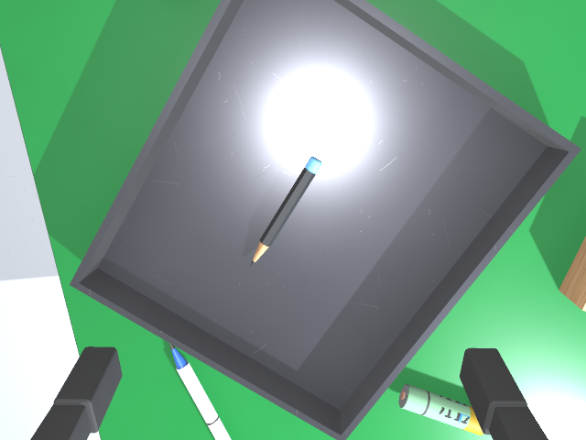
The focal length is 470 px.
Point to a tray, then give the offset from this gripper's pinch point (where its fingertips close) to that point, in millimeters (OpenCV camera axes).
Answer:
(356, 225), offset (46, -37, 198)

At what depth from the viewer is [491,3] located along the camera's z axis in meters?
0.296

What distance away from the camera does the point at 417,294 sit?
1.138 ft

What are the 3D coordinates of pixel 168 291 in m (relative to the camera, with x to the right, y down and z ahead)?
(-0.094, 0.054, 0.358)

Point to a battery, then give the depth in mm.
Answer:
(439, 408), 355 mm

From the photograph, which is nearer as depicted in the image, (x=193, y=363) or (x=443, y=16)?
(x=443, y=16)

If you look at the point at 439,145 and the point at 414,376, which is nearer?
the point at 439,145

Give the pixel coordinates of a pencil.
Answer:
[287,206]

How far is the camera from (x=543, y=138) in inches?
11.77

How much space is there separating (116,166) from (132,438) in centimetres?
23.0

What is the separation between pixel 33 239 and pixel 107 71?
94.9 centimetres

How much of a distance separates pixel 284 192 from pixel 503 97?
15.0 cm

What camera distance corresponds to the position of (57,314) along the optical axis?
117.1 centimetres

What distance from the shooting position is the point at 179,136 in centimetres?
32.6

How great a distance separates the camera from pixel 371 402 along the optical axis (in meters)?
0.340

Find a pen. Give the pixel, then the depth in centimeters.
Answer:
(200,396), 37.3 centimeters

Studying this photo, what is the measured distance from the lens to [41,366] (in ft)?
3.978

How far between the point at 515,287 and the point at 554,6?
0.616ft

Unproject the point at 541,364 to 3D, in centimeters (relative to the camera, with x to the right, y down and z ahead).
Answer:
(18.8, 10.9, 35.9)

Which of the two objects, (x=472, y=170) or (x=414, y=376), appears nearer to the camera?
(x=472, y=170)

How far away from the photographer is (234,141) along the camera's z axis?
0.325m
